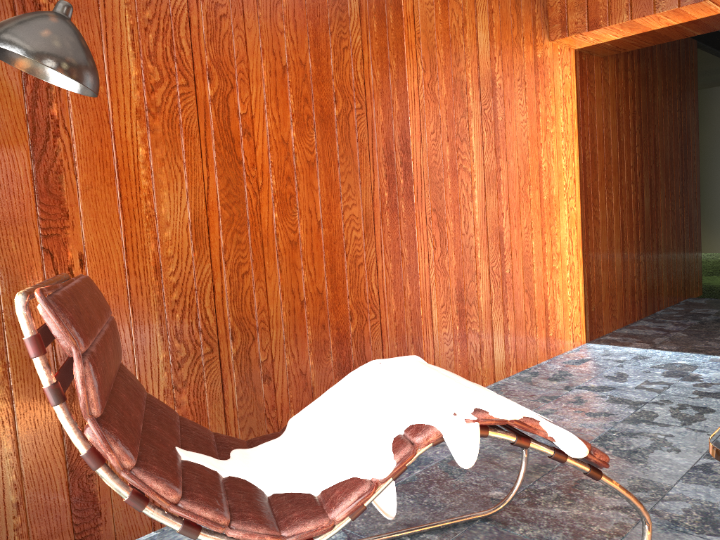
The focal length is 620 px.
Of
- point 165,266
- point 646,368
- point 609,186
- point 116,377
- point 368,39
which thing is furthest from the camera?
point 609,186

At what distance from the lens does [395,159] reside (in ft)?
9.29

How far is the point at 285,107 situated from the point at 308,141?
0.53ft

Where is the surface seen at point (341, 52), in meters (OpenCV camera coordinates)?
(-0.08, -0.90, 2.58)

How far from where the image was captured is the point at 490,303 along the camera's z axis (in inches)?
134

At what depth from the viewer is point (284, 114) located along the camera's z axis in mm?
2373

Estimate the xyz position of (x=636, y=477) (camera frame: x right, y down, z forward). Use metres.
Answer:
(0.96, 0.72, 2.17)

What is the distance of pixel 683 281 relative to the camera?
5.65m

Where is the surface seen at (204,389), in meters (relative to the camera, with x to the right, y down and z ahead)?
(-0.53, 0.41, 2.15)

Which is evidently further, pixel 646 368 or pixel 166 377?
pixel 646 368

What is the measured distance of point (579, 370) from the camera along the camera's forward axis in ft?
11.7

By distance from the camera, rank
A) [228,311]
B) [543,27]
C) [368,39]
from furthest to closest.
1. [543,27]
2. [368,39]
3. [228,311]

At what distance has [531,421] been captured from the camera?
4.42 feet

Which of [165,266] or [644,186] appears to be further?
[644,186]

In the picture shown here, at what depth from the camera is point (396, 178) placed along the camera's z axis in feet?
9.32

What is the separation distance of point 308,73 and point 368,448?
1622 mm

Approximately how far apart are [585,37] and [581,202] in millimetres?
1042

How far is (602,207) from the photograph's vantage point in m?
4.41

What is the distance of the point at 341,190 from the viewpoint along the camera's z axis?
259 centimetres

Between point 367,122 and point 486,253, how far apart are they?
3.55 feet

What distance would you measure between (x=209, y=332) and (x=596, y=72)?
3.43 m

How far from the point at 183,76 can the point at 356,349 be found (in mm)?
1283
